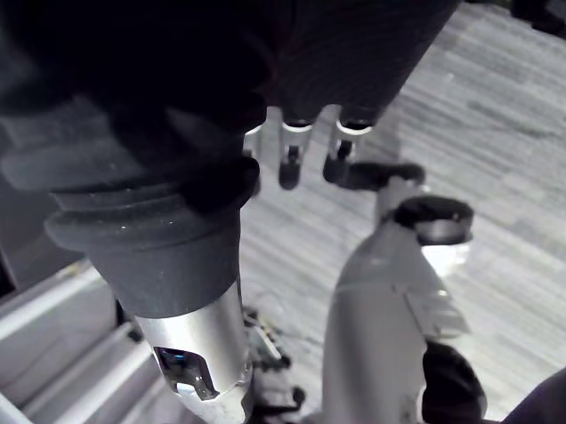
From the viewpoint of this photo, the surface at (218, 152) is 6.1 centimetres away.
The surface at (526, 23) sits 42.9 centimetres from the camera.
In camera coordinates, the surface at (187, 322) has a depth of 6.5 centimetres.
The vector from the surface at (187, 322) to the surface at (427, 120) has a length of 60.2 centimetres.
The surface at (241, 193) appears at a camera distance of 6.3 centimetres.
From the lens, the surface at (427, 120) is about 53.8 centimetres away.
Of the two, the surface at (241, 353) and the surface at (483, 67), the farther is the surface at (483, 67).
